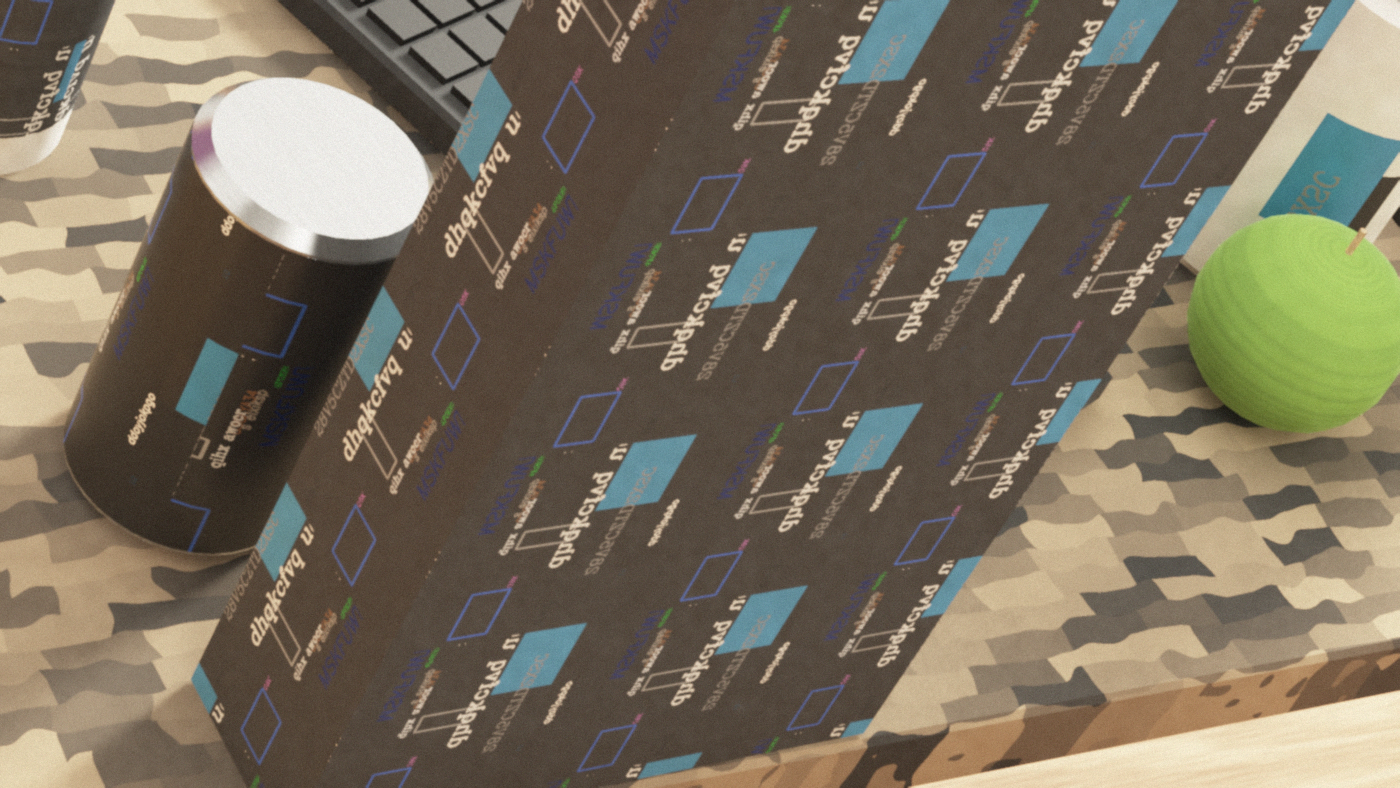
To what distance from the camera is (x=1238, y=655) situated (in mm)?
1202

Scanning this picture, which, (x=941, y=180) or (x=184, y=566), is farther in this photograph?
(x=184, y=566)

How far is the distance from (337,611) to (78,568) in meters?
0.106

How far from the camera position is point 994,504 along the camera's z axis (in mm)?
1042

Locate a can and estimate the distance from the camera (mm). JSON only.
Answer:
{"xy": [241, 311], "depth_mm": 991}

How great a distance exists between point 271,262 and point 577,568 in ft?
0.359

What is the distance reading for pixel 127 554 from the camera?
104.7 cm

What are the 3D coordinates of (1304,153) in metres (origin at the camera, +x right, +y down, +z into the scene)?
(0.198, -0.079, 1.284)

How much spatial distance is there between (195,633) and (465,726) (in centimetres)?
8.8

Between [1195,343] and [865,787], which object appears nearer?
[865,787]

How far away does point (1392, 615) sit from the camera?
4.089 ft

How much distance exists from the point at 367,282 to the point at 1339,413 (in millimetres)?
396

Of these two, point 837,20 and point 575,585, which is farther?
point 575,585

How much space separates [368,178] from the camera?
99.9 centimetres

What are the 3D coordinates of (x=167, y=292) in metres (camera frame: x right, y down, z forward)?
(-0.136, -0.026, 1.002)

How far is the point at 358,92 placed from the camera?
1221mm

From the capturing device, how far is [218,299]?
39.03 inches

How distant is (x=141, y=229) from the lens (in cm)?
113.7
